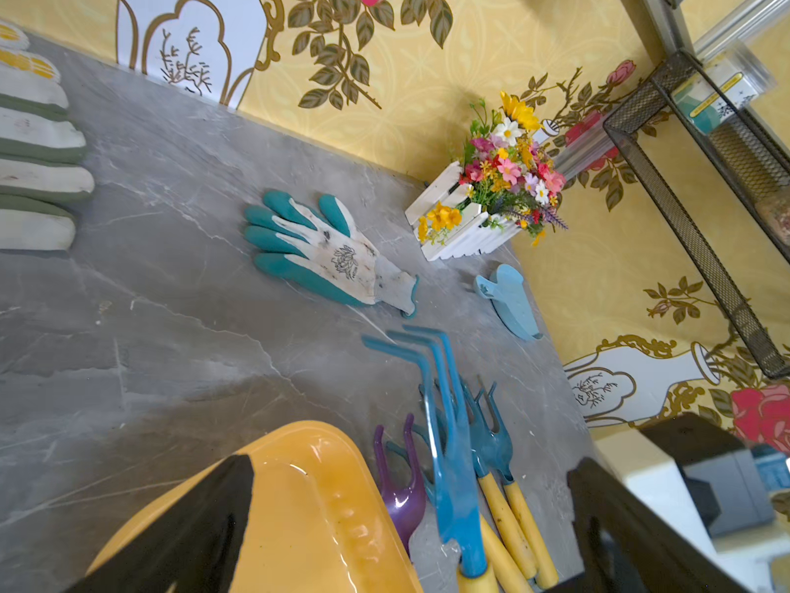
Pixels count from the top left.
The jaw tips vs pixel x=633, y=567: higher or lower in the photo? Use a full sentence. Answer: The jaw tips are higher in the photo.
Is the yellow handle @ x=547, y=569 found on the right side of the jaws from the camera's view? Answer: Yes.
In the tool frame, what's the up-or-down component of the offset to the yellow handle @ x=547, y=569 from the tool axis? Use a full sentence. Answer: Looking through the wrist camera, the vertical separation between the gripper's forward line and the yellow handle @ x=547, y=569 is 34.3 centimeters down.
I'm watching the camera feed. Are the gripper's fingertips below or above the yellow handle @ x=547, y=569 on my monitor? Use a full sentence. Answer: In the image, the gripper's fingertips are above the yellow handle @ x=547, y=569.
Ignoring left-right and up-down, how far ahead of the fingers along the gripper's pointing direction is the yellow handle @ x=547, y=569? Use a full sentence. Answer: The remaining forward travel before the fingers are even with the yellow handle @ x=547, y=569 is 13.4 centimeters.
